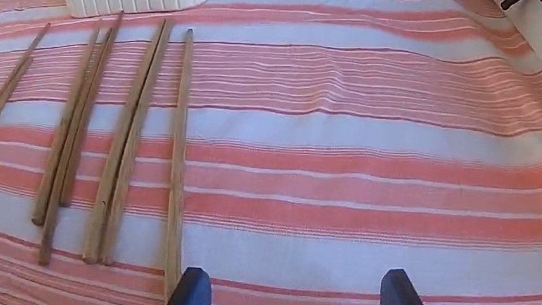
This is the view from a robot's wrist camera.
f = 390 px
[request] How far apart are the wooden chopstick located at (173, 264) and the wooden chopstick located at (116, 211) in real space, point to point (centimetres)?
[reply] About 4.5cm
